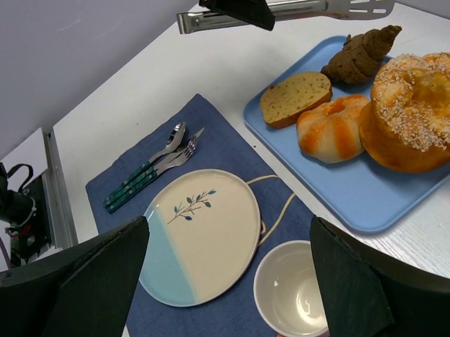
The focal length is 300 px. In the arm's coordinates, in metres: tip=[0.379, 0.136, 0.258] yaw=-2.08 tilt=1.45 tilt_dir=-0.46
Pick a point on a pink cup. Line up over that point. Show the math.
Pink cup: pixel (286, 294)
Spot straight below the gripper: (314, 306)
Error right in the picture ~ -0.019 m
Error up in the picture ~ 0.005 m
Picture right, in the arm's axes = (cos(yaw), sin(yaw)) = (cos(-2.08), sin(-2.08)) = (-0.487, -0.873)
Picture up, in the arm's axes = (-sin(yaw), cos(yaw)) = (0.873, -0.487)
Move = error right * picture right + error up * picture up = -0.019 * (-0.487, -0.873) + 0.005 * (0.873, -0.487) = (0.014, 0.014) m
Target = tip + move = (0.379, 0.136) + (0.014, 0.014) = (0.393, 0.150) m
Distance to move = sqrt(0.014**2 + 0.014**2) = 0.01980 m
Already lined up (within 0.02 m)? 0.01980 < 0.02, so yes
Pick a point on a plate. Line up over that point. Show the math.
Plate: pixel (204, 217)
Spot straight below the gripper: (314, 306)
Error right in the picture ~ -0.148 m
Error up in the picture ~ 0.135 m
Picture right, in the arm's axes = (cos(yaw), sin(yaw)) = (cos(-2.08), sin(-2.08)) = (-0.487, -0.873)
Picture up, in the arm's axes = (-sin(yaw), cos(yaw)) = (0.873, -0.487)
Move = error right * picture right + error up * picture up = -0.148 * (-0.487, -0.873) + 0.135 * (0.873, -0.487) = (0.190, 0.063) m
Target = tip + move = (0.379, 0.136) + (0.190, 0.063) = (0.569, 0.199) m
Distance to move = sqrt(0.190**2 + 0.063**2) = 0.200 m
Already lined up (within 0.02 m)? 0.200 >= 0.02, so no
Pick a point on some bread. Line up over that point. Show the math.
Bread: pixel (304, 90)
Spot straight below the gripper: (314, 306)
Error right in the picture ~ 0.025 m (measured in the arm's xy plane; from this camera angle, the point appears left of the landing spot)
Error up in the picture ~ 0.307 m
Picture right, in the arm's axes = (cos(yaw), sin(yaw)) = (cos(-2.08), sin(-2.08)) = (-0.487, -0.873)
Picture up, in the arm's axes = (-sin(yaw), cos(yaw)) = (0.873, -0.487)
Move = error right * picture right + error up * picture up = 0.025 * (-0.487, -0.873) + 0.307 * (0.873, -0.487) = (0.256, -0.171) m
Target = tip + move = (0.379, 0.136) + (0.256, -0.171) = (0.635, -0.035) m
Distance to move = sqrt(0.256**2 + (-0.171)**2) = 0.308 m
Already lined up (within 0.02 m)? 0.308 >= 0.02, so no
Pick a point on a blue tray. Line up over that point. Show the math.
Blue tray: pixel (369, 196)
Spot straight below the gripper: (314, 306)
Error right in the picture ~ 0.081 m
Error up in the picture ~ 0.124 m
Picture right, in the arm's axes = (cos(yaw), sin(yaw)) = (cos(-2.08), sin(-2.08)) = (-0.487, -0.873)
Picture up, in the arm's axes = (-sin(yaw), cos(yaw)) = (0.873, -0.487)
Move = error right * picture right + error up * picture up = 0.081 * (-0.487, -0.873) + 0.124 * (0.873, -0.487) = (0.069, -0.131) m
Target = tip + move = (0.379, 0.136) + (0.069, -0.131) = (0.448, 0.005) m
Distance to move = sqrt(0.069**2 + (-0.131)**2) = 0.148 m
Already lined up (within 0.02 m)? 0.148 >= 0.02, so no
